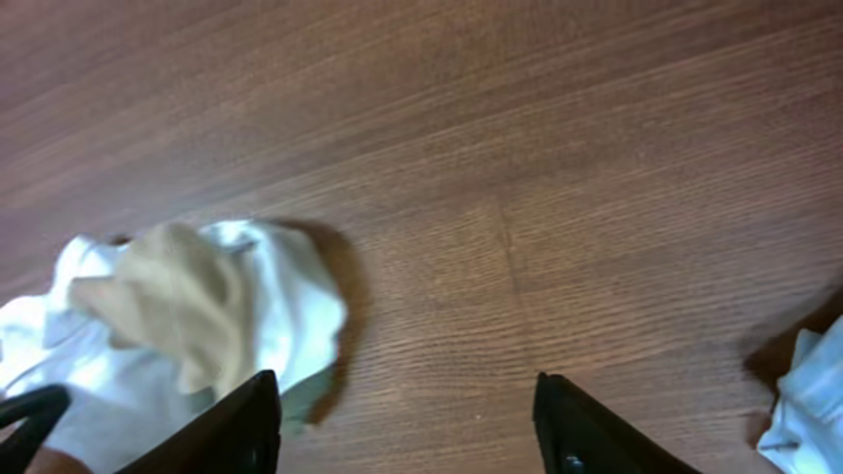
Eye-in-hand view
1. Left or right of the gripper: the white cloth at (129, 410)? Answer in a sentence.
Aligning the TCP with the white cloth at (129, 410) requires a shift to the left.
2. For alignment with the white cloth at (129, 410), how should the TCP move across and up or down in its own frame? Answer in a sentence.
The alignment correction needed for the white cloth at (129, 410) in the gripper frame is 7.3 in to the left and 5.6 in down.
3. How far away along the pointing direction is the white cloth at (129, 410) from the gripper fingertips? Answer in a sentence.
Depth-wise, along the approach, the white cloth at (129, 410) lies in front of the fingers by 5.0 in.
